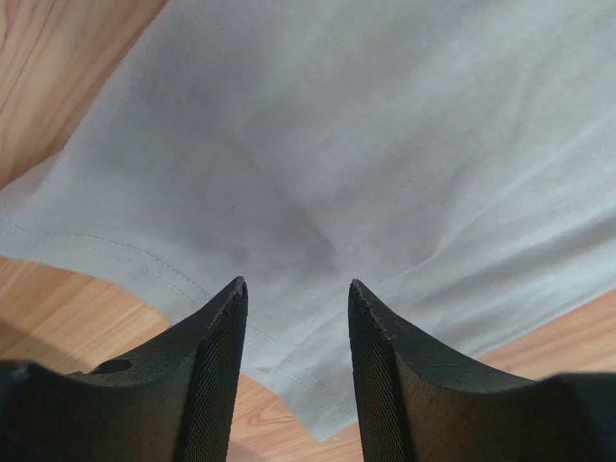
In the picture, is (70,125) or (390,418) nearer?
(390,418)

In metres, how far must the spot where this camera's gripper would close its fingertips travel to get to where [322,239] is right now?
0.022

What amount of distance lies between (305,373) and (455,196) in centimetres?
11.7

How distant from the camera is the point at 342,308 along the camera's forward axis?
0.182 meters

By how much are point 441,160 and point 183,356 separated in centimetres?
10.4

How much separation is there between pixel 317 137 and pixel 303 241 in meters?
0.043

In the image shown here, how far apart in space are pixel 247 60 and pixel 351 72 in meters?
0.031

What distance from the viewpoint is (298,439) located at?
26.3cm

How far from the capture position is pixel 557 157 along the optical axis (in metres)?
0.143

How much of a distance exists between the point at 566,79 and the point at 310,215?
0.298 feet

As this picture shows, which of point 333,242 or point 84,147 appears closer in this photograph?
point 84,147

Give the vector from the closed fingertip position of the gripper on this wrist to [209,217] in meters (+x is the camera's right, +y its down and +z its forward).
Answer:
(-0.032, -0.025, 0.004)

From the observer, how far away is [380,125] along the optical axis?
13.3 centimetres

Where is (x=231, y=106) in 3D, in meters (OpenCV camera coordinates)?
(-0.023, -0.038, 0.127)

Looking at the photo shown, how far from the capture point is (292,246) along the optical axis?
0.531ft

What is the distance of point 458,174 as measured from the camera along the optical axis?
0.143 meters

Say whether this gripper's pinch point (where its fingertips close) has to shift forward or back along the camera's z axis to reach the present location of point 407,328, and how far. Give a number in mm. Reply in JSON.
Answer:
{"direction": "back", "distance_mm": 51}

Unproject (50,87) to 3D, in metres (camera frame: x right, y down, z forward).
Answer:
(-0.079, -0.044, 0.126)

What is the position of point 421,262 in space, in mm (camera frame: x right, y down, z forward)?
(45, 12, 166)

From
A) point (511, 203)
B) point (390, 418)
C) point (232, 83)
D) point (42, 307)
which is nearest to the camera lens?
point (390, 418)

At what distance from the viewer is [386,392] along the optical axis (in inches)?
3.05

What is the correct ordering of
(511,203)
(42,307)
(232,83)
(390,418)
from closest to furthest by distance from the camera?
1. (390,418)
2. (232,83)
3. (511,203)
4. (42,307)

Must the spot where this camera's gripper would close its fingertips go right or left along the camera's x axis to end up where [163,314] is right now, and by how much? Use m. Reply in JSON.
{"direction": "left", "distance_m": 0.059}

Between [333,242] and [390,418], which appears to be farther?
[333,242]

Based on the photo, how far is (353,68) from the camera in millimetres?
123

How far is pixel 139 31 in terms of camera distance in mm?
117

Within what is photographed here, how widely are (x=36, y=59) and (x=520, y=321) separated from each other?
0.214 metres
